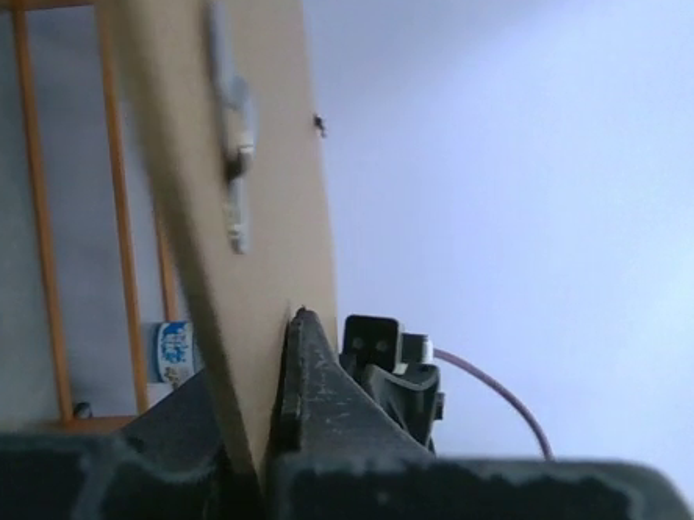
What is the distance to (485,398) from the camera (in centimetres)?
93.3

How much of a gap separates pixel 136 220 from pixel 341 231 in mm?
253

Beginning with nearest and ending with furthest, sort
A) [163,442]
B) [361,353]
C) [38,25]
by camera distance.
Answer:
[163,442] → [361,353] → [38,25]

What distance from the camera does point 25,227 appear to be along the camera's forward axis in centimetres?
71.6

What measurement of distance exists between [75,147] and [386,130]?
0.372 metres

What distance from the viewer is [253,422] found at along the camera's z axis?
0.078 m

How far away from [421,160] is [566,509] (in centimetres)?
80.8

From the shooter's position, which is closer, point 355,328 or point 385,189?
point 355,328

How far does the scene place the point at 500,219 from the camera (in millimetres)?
854

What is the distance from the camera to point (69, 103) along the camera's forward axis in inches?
30.30

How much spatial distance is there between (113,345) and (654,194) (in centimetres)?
70.8

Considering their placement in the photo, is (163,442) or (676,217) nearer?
(163,442)

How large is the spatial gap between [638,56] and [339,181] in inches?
15.25

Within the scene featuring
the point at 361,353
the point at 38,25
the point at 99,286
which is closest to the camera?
the point at 361,353

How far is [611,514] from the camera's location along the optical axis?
0.109 feet

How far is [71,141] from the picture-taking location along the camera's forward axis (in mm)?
778

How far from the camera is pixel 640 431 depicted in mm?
947

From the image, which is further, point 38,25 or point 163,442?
point 38,25

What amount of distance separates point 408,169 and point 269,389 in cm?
75.2

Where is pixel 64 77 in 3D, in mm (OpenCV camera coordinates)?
(-329, -213, 763)

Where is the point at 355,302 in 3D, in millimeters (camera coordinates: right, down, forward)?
(10, 53, 868)

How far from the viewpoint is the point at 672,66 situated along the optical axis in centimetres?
82.0

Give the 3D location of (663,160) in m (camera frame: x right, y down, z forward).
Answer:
(0.392, -0.125, 0.850)
